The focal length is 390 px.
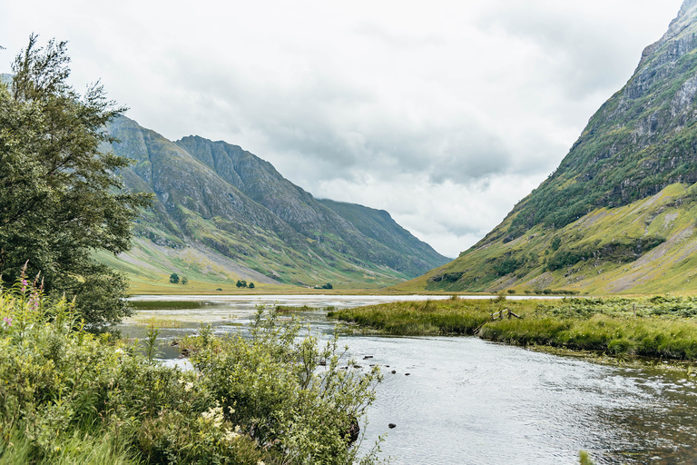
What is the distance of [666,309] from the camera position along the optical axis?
46.3m

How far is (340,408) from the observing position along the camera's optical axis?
1175 centimetres

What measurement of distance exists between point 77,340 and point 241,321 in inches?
2014

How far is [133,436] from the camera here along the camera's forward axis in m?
7.85

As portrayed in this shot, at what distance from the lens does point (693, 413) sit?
17.8m

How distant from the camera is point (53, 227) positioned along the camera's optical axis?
2770 cm

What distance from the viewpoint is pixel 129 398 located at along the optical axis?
8352mm

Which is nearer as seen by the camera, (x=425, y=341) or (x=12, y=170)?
(x=12, y=170)

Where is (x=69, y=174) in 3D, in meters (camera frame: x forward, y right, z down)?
(30.55, -21.86, -4.51)

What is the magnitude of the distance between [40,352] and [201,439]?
142 inches

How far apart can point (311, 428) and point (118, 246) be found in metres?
26.8

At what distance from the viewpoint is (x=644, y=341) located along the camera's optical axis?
32.0 meters

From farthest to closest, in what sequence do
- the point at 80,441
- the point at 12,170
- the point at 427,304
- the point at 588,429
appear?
the point at 427,304 > the point at 12,170 > the point at 588,429 > the point at 80,441

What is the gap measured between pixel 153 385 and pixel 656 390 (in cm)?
2576

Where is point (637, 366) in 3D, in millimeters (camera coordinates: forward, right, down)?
(28359, 21017, 9733)

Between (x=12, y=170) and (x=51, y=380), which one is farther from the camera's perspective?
(x=12, y=170)

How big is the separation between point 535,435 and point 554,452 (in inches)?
69.5

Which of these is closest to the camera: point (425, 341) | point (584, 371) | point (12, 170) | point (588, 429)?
point (588, 429)

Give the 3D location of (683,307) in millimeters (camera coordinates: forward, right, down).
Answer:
(45312, 38958, 8698)

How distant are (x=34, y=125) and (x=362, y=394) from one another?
91.9 ft

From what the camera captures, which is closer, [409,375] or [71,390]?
[71,390]

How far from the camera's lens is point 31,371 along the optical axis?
6.73 m

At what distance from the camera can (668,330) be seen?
32.3 meters
